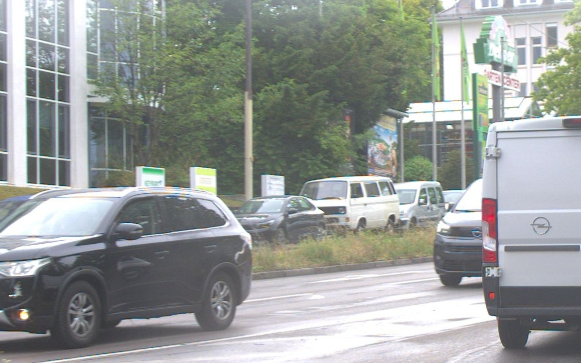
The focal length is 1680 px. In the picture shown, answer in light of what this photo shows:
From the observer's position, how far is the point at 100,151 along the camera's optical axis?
170ft

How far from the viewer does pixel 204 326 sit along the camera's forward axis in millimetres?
19729

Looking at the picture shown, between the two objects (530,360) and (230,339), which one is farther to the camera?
(230,339)

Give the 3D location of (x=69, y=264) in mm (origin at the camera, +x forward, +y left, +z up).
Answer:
(16672, 2197, -818)

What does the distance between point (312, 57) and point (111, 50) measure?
366 inches

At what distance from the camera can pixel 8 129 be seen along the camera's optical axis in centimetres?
4722

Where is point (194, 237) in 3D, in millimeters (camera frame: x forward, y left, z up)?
(18508, 1063, -610)

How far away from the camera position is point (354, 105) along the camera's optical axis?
5946 cm

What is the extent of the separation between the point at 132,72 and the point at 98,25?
6.37ft

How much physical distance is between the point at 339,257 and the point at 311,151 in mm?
23685

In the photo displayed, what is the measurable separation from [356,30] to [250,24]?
4409 millimetres

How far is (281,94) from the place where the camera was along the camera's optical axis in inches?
2328

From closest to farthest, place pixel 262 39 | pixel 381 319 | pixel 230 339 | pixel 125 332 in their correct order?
pixel 230 339 < pixel 125 332 < pixel 381 319 < pixel 262 39

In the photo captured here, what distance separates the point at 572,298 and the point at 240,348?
354cm

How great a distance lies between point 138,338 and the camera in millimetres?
18105

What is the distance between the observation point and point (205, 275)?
18.6 meters

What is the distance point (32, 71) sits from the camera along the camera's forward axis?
4821cm

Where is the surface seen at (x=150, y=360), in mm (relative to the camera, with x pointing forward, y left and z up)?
(15352, 1278, -1626)

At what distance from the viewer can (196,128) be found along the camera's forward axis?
6064 cm

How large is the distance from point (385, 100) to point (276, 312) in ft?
137

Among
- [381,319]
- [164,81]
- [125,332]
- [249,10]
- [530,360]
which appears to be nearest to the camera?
[530,360]

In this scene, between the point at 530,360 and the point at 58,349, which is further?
the point at 58,349

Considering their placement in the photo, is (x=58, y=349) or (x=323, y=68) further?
(x=323, y=68)
